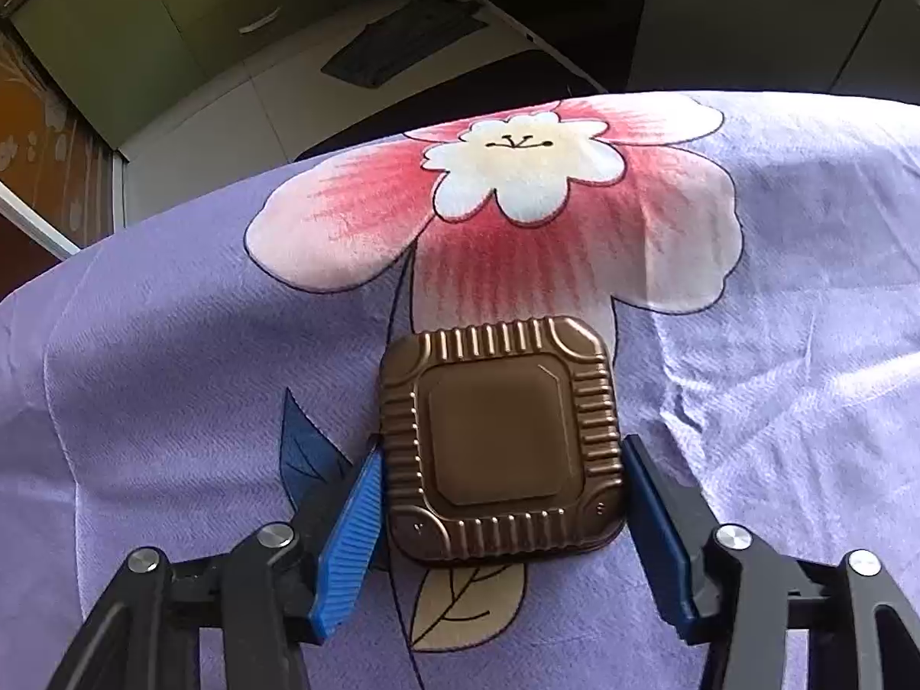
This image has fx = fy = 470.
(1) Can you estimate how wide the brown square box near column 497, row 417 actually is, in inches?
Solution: roughly 2.2 inches
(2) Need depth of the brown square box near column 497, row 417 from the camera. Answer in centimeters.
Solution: roughly 11.0 centimeters
